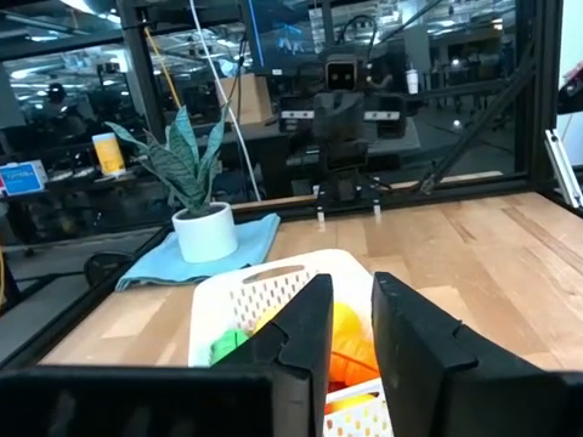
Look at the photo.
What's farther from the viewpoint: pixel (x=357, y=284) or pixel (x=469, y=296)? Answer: pixel (x=469, y=296)
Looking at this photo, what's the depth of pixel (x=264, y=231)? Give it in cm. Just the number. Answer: 69.8
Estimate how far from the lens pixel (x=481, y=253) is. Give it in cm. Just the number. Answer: 50.9
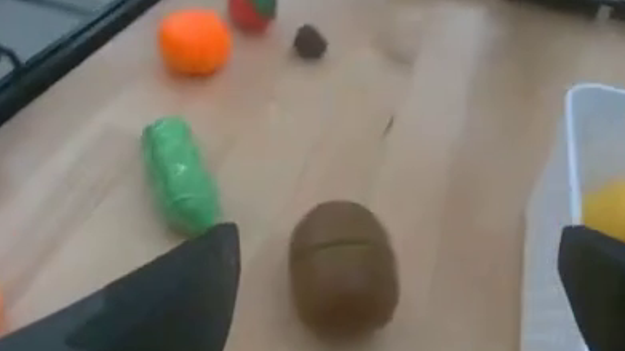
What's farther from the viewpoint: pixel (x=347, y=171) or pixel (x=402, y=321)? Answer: pixel (x=347, y=171)
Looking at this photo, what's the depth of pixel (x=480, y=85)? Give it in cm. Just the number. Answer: 42.3
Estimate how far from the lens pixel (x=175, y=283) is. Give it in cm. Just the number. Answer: 8.2
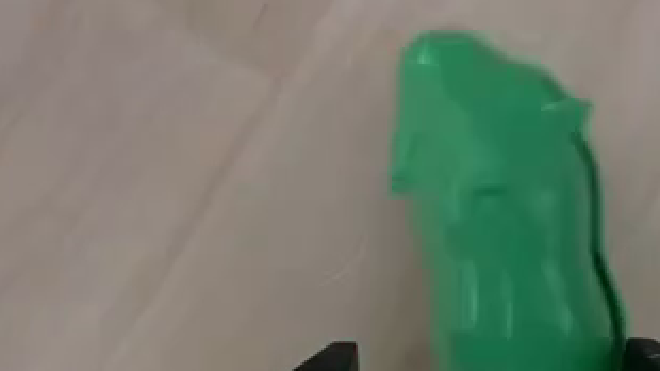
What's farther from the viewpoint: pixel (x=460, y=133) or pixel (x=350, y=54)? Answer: pixel (x=350, y=54)
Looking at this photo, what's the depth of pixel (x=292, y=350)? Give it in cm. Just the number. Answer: 12.1
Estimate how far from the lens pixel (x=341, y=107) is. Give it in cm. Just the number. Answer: 12.5
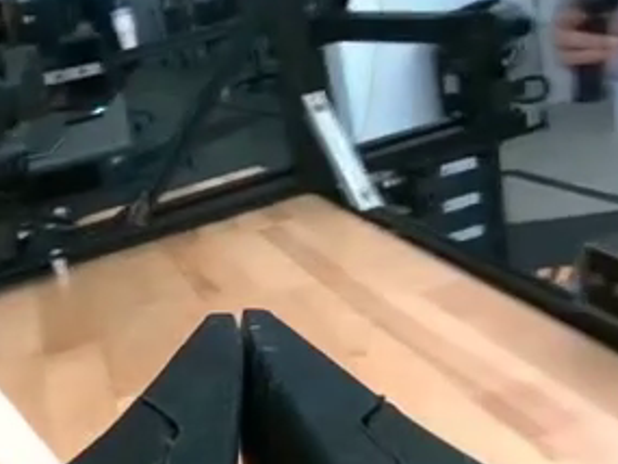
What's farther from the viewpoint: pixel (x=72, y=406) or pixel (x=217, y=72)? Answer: pixel (x=217, y=72)
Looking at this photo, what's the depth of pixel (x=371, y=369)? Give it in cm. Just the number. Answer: 45.8
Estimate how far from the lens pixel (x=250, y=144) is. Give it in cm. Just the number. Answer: 81.5
